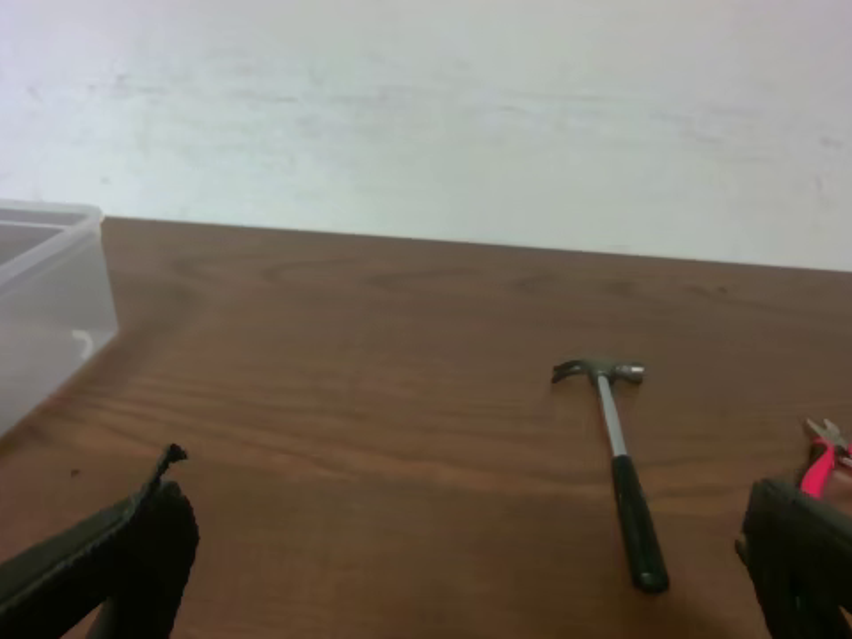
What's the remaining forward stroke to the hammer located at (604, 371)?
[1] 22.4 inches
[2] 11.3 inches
[2] 11.3 inches
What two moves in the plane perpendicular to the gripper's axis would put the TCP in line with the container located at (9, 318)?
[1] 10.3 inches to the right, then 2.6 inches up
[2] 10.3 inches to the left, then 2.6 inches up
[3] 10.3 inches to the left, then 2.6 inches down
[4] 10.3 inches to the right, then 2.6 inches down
[3] 10.3 inches to the left, then 2.6 inches down
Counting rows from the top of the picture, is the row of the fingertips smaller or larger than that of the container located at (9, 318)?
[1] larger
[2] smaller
[1] larger
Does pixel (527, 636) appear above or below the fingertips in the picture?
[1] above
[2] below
[2] below
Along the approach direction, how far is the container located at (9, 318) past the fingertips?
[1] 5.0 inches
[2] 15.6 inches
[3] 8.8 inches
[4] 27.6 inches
[3] 8.8 inches
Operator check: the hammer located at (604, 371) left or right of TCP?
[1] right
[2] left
[1] right
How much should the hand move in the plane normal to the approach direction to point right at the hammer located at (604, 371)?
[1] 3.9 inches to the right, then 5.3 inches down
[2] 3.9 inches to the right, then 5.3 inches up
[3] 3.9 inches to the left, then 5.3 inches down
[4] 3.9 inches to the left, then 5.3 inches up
[1] 3.9 inches to the right, then 5.3 inches down
